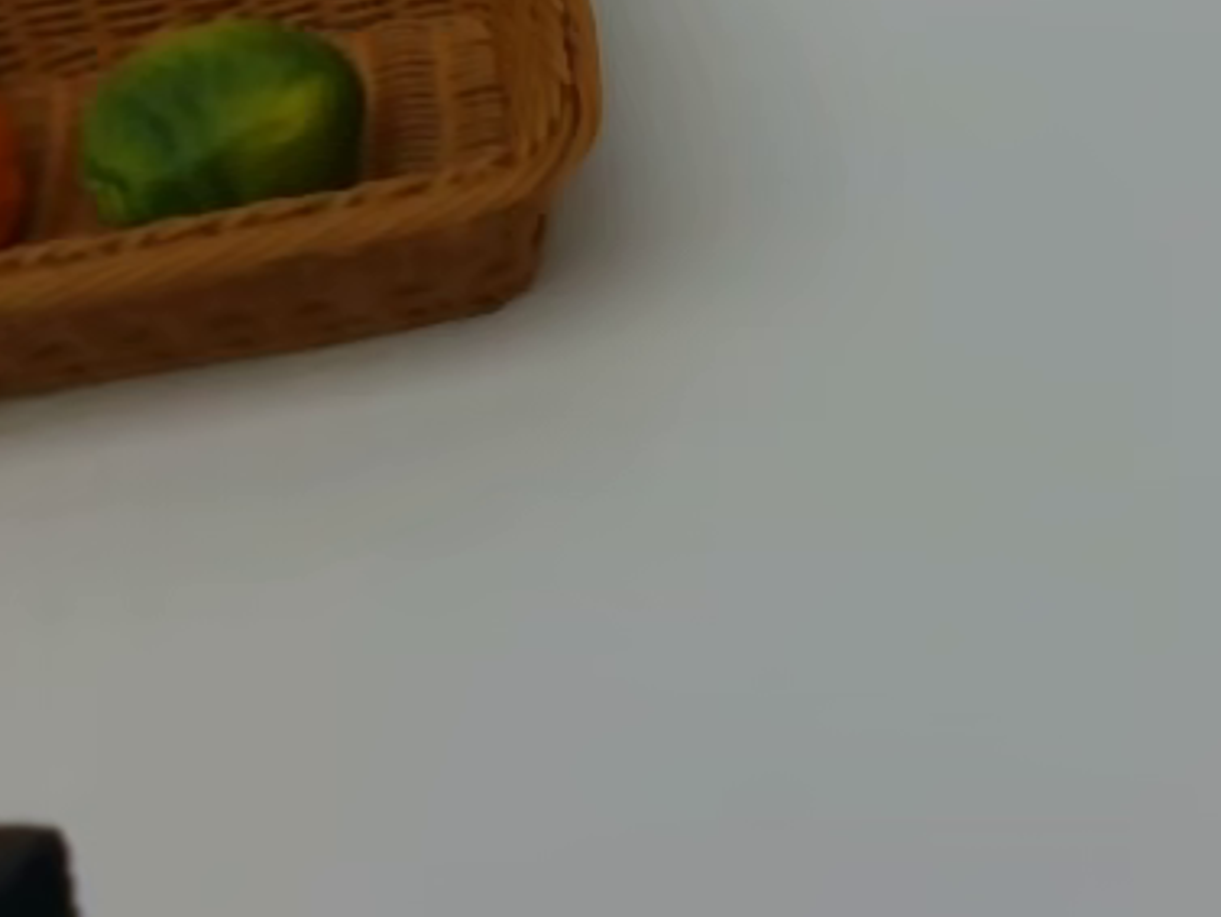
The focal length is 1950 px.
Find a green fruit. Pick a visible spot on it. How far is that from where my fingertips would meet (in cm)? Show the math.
Where the fingertips would meet: at (790, 909), depth ≈ 12.0 cm
Green fruit: at (218, 118), depth ≈ 52.8 cm
Forward = object depth − fingertip depth = 52.8 − 12.0 = 40.8 cm
Right of the fingertips ≈ -13.8 cm
Down from the fingertips ≈ -10.9 cm
Straight-line distance = √(forward² + right² + down²) = √(40.8² + (-13.8)² + (-10.9)²) = 44.4 cm
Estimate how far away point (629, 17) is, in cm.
65.4
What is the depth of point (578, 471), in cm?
51.2
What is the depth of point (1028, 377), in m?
0.516
